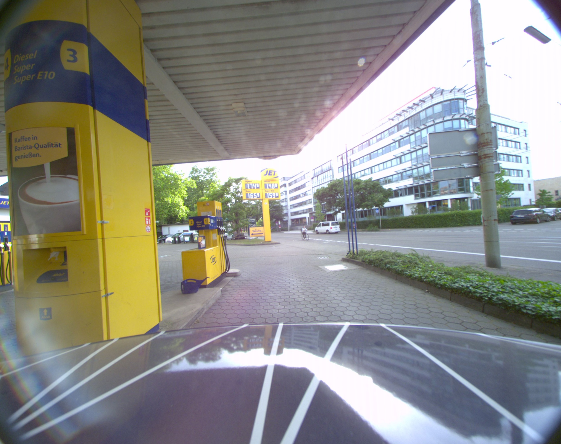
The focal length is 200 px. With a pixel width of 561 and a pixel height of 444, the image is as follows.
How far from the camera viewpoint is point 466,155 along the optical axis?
624cm

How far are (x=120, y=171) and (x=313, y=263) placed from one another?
7.82 metres

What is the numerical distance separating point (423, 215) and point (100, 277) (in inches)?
1268

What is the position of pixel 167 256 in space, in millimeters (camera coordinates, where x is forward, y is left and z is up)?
(14835, 8562, -2446)

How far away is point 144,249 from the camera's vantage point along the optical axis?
2.59 meters

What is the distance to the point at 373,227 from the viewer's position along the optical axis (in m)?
30.9

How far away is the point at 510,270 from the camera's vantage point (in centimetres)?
615

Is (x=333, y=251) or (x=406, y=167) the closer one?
(x=333, y=251)

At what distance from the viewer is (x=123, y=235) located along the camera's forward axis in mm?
2272

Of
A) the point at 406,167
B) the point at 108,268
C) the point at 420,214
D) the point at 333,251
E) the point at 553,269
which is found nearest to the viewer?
the point at 108,268

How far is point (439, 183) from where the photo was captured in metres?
6.31

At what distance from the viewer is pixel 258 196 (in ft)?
67.6

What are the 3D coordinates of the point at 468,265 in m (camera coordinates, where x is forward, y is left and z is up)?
(7.17, -6.81, -1.50)

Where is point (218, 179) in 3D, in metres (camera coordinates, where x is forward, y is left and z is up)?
(60.72, 19.41, 13.71)

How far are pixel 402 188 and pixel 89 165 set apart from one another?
43.7 meters

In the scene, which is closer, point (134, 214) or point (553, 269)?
point (134, 214)

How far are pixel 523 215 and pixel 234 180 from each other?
32.9 meters

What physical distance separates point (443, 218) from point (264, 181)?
22.8 m

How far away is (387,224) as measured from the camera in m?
31.6

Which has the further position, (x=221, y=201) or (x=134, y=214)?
(x=221, y=201)

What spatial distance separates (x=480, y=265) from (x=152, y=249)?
10.0 meters

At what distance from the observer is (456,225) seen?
78.8 feet

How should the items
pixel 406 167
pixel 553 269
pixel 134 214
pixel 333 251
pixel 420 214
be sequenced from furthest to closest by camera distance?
pixel 406 167 > pixel 420 214 > pixel 333 251 > pixel 553 269 > pixel 134 214
